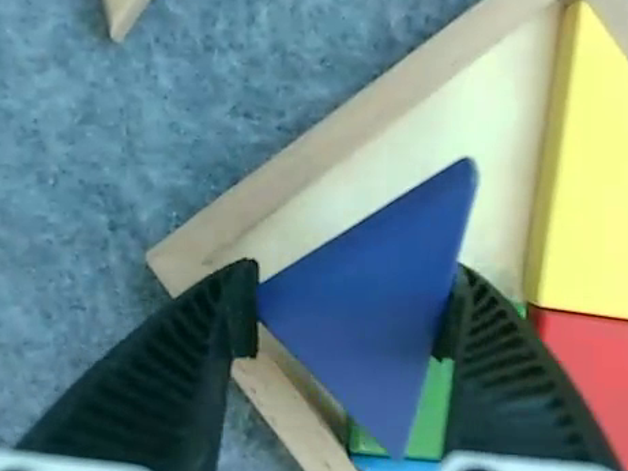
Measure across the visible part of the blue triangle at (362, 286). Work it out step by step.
Real size ≈ 2.9 cm
Endpoints: (291, 266), (443, 310)
Size in pixels = √((443 - 291)² + (310 - 266)²) = 158 px
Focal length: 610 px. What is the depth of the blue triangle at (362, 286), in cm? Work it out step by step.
Depth = focal length · real size / size in pixels = 610 · 2.9 / 158 = 11.2 cm
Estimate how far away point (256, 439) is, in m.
0.15
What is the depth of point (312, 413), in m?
0.14
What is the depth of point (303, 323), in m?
0.12
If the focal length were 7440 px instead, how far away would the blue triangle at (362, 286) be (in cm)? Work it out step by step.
Depth = focal length · real size / size in pixels = 7440 · 2.9 / 158 = 136.6 cm
